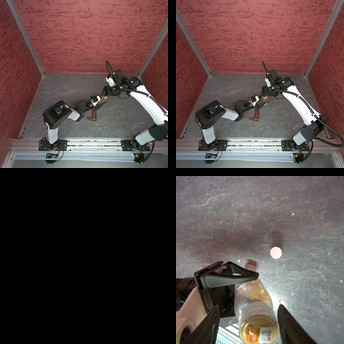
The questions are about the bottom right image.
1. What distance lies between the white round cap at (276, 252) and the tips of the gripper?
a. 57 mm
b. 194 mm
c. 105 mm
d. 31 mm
b.
